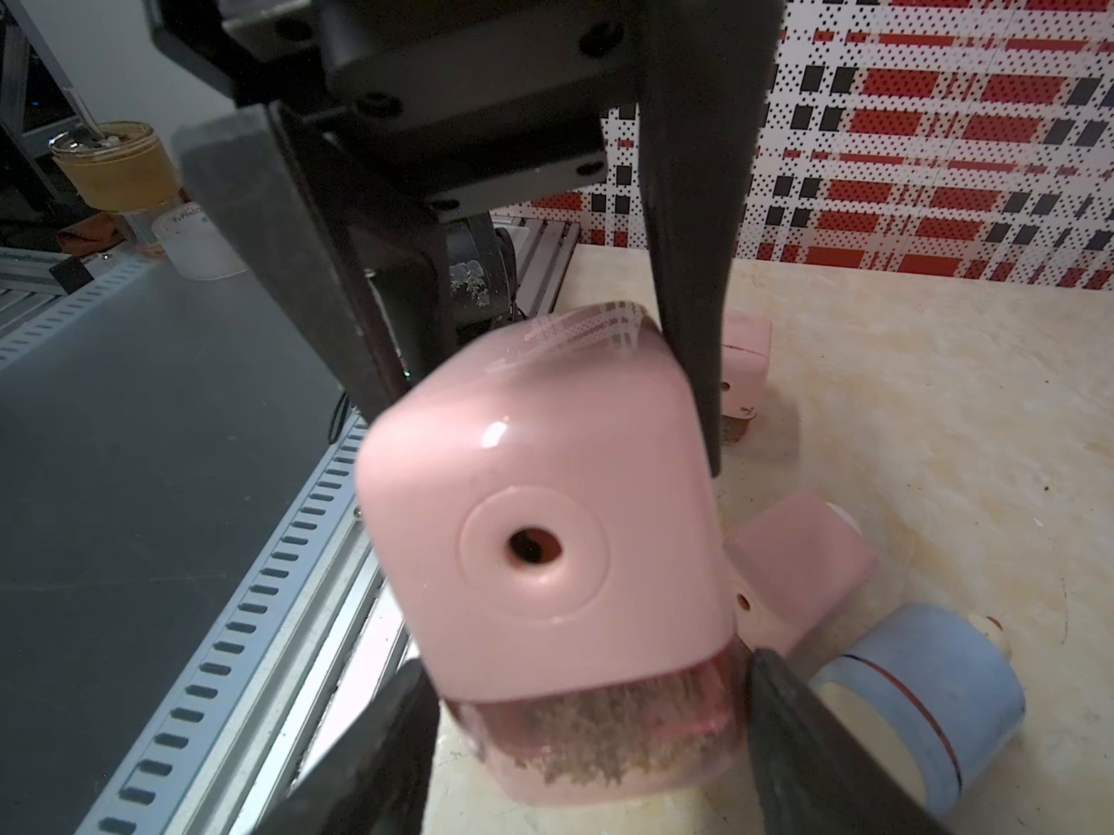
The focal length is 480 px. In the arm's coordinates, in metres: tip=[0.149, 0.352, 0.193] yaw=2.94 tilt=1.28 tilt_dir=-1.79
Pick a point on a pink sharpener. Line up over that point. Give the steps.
Pink sharpener: at (801, 556)
Spot straight below the gripper: (589, 692)
Error right in the image ≈ 0.110 m
Error up in the image ≈ 0.095 m
Image right, in the arm's axes = (cos(yaw), sin(yaw)) = (cos(2.94), sin(2.94)) = (-0.980, 0.200)
Image up, in the arm's axes = (-sin(yaw), cos(yaw)) = (-0.200, -0.980)
Move = error right * image right + error up * image up = 0.110 * (-0.980, 0.200) + 0.095 * (-0.200, -0.980) = (-0.127, -0.071) m
New position = tip + move = (0.149, 0.352) + (-0.127, -0.071) = (0.022, 0.281) m
Distance to move = sqrt((-0.127)^2 + (-0.071)^2) = 0.145 m
Lined up before moving (within 0.02 m)? 0.145 >= 0.02, so no
